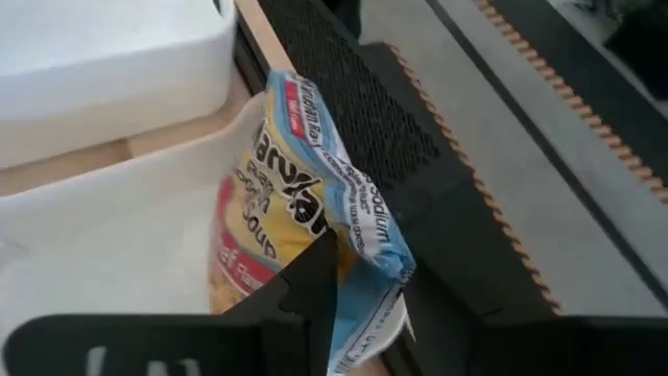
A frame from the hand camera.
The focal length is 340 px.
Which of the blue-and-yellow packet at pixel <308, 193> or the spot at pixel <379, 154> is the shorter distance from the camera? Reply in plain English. Looks like the blue-and-yellow packet at pixel <308, 193>.
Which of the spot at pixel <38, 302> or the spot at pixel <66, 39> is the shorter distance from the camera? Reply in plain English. Looks like the spot at pixel <38, 302>.
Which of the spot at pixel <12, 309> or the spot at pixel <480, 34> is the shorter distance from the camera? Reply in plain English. Looks like the spot at pixel <12, 309>.
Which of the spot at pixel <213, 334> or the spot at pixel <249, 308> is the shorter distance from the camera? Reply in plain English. Looks like the spot at pixel <213, 334>.
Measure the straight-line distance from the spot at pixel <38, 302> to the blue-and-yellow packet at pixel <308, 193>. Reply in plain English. ~184 mm
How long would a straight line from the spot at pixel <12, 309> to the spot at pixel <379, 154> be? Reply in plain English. 514 mm or so.
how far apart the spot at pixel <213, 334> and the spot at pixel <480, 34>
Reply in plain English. I get 2011 mm.
